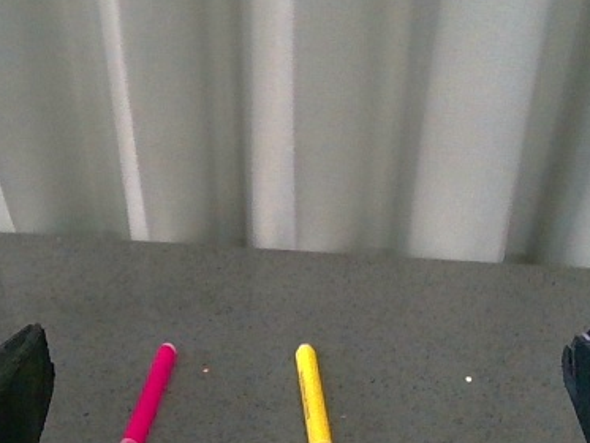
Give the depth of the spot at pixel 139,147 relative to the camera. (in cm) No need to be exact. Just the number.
60
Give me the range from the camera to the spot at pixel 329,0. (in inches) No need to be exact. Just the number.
21
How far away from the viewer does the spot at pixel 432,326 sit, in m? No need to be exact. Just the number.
0.56
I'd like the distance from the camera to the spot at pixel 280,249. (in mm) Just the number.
668
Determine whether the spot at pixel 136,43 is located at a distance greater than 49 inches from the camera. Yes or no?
No.
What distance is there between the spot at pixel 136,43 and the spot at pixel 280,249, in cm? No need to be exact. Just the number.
26
